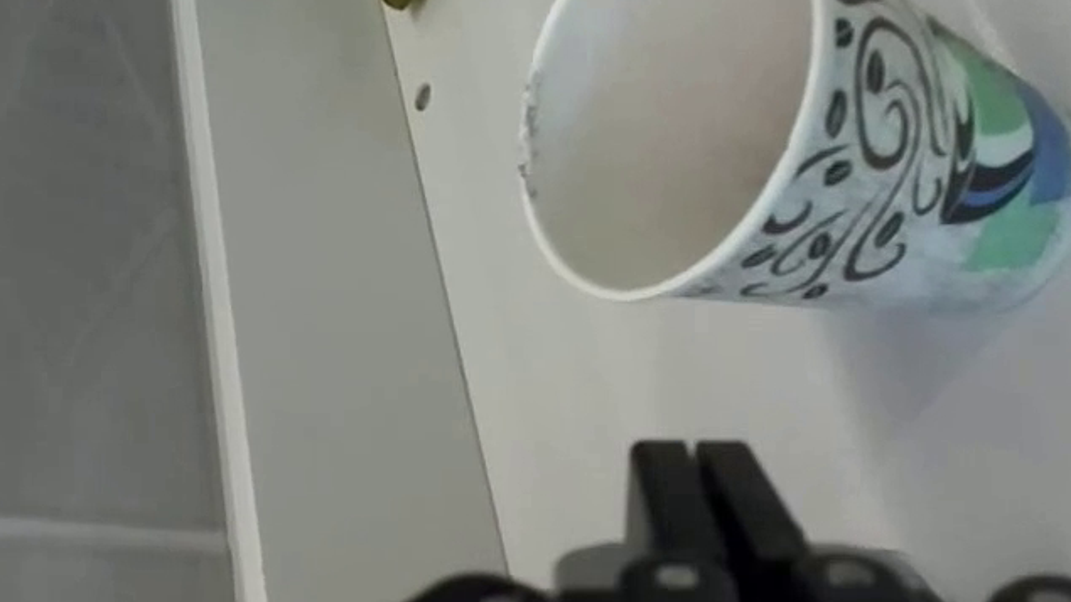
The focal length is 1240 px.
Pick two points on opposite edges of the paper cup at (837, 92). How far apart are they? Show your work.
Physical size ≈ 11.7 cm
Edges: (528, 82), (1046, 99)
Size in the image = √((1046 − 528)² + (99 − 82)²) = 518 px
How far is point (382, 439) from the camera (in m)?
0.445
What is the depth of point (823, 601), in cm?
12.3
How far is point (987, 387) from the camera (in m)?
0.305
